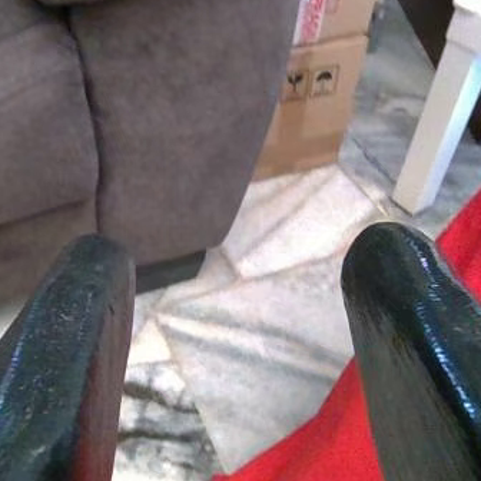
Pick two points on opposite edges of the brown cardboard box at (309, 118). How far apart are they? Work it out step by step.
Real size ≈ 23.3 cm
Opposite edges: (294, 170), (334, 40)
Apparent size = √((334 − 294)² + (170 − 40)²) = 136 px
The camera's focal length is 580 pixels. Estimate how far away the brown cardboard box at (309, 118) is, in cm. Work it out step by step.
Distance = focal length × real size ÷ apparent size = 580 × 23.3 ÷ 136 = 99.4 cm
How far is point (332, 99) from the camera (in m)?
0.96
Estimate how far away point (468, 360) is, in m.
0.06
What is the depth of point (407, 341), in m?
0.07
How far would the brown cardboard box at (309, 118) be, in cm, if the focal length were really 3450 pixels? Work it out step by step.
Distance = focal length × real size ÷ apparent size = 3450 × 23.3 ÷ 136 = 591.1 cm
